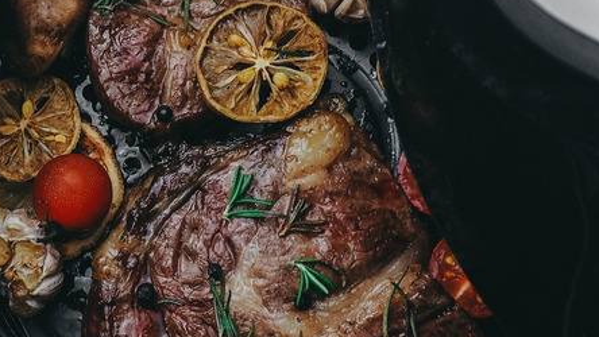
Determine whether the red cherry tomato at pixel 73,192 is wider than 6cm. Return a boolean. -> False
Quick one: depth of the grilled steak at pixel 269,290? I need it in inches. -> Its depth is about 14.1in.
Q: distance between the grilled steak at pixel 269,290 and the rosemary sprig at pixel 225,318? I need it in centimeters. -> Looks like 1.9cm.
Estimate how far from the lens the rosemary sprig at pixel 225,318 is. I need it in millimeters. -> About 350mm.
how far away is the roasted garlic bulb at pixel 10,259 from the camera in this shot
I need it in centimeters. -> I'd say 36.1cm.
